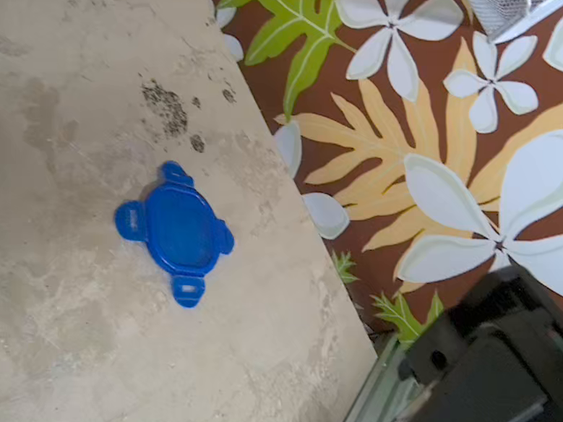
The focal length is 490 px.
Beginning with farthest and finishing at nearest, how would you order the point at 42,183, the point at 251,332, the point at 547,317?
the point at 251,332 → the point at 42,183 → the point at 547,317

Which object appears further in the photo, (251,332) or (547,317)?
(251,332)

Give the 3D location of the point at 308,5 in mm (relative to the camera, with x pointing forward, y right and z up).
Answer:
(623, 33, 236)

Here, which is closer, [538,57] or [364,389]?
[538,57]

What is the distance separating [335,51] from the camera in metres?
0.62

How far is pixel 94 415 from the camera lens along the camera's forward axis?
1.082ft

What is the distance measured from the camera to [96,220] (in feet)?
1.27

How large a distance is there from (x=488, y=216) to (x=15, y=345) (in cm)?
50.3

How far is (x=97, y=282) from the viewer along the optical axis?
0.37 metres

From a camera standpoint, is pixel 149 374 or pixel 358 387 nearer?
pixel 149 374

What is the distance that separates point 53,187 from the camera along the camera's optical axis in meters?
0.37

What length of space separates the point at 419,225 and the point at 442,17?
0.759 ft

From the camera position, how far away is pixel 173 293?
418mm

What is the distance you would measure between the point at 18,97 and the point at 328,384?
0.40 metres

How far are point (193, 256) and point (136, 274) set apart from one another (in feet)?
0.20

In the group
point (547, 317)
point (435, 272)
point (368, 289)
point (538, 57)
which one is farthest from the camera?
point (368, 289)

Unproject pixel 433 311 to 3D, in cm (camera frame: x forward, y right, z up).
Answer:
(65.4, 20.6, -13.0)

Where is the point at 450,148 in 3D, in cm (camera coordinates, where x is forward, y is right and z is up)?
(58.3, 20.0, 6.7)

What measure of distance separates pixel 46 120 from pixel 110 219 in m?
0.09

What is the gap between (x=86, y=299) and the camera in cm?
35.5

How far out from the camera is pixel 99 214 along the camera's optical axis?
1.279ft

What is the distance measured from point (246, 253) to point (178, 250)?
0.09 m

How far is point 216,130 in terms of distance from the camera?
54.3 cm
